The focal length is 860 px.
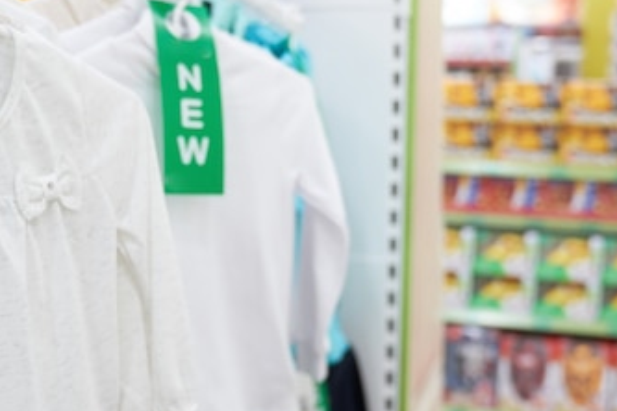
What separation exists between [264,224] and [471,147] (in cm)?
322

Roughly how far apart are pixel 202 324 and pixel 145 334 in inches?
9.7

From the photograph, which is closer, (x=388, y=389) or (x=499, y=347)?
(x=388, y=389)

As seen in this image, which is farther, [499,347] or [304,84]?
[499,347]

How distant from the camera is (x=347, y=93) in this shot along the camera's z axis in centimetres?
178

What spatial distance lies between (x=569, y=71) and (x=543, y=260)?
5.41 meters

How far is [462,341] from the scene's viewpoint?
429 centimetres

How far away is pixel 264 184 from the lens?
131 centimetres

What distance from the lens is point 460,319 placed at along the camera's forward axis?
4293mm

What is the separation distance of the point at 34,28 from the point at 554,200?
3.72 m

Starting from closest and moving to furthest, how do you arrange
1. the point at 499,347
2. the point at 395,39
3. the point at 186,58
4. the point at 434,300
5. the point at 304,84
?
the point at 186,58 → the point at 304,84 → the point at 395,39 → the point at 434,300 → the point at 499,347

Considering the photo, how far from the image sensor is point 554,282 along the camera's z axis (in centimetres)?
428

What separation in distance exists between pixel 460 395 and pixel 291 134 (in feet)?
10.6

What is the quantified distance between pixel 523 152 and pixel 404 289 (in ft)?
8.69

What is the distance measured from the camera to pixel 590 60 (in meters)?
11.4

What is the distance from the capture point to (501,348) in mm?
4274

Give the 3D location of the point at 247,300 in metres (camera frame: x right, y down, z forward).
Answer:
(-0.09, 0.14, 1.30)

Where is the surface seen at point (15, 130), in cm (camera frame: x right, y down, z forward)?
(-28, -7, 82)

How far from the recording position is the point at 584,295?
165 inches

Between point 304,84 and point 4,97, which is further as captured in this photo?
point 304,84

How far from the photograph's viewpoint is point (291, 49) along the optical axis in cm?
151

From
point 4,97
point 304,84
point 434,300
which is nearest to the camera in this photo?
point 4,97

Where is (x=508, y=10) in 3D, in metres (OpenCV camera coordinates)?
(2.51, -2.45, 10.80)
